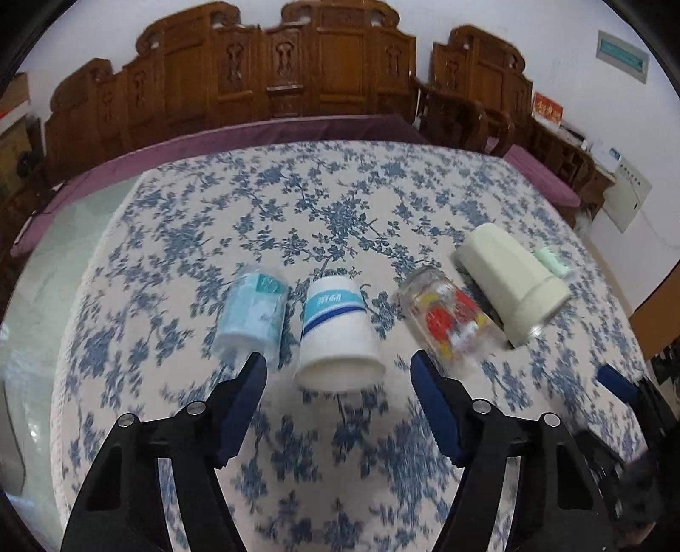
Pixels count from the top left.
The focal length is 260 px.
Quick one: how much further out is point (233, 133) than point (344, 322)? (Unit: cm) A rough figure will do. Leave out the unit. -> 65
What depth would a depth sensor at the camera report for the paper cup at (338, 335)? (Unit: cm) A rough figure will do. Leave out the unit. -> 18
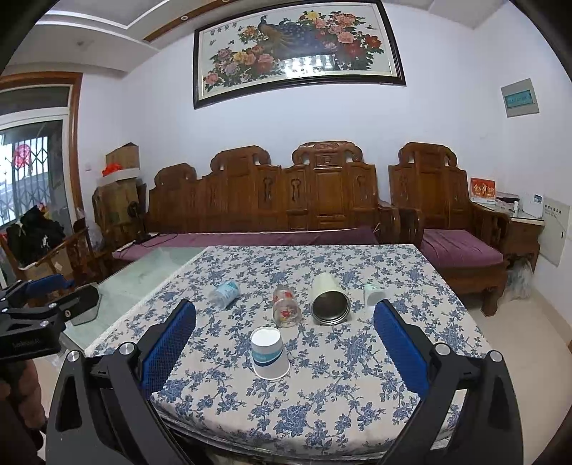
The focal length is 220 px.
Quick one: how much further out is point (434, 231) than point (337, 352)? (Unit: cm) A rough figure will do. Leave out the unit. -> 86
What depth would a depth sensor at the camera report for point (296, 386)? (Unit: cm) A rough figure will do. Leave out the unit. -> 33
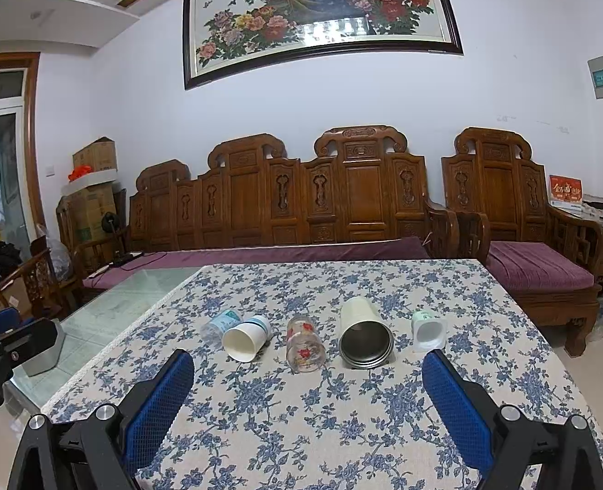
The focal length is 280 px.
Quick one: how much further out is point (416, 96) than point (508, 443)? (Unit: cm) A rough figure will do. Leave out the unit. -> 133
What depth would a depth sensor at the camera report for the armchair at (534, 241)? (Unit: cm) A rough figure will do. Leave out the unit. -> 123
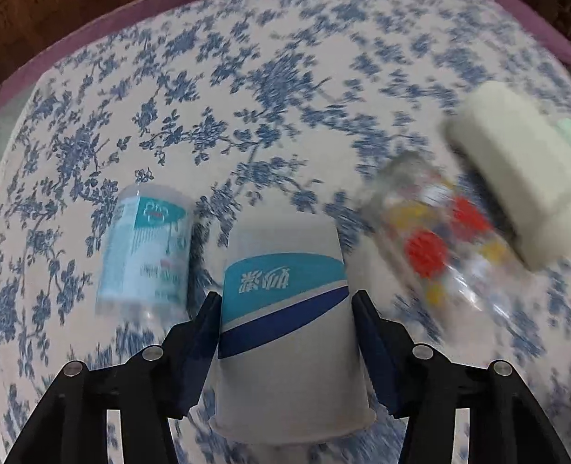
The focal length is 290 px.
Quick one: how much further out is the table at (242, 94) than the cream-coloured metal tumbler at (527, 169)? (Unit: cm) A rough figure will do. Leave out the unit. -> 12
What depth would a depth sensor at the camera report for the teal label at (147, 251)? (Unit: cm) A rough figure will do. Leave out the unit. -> 14
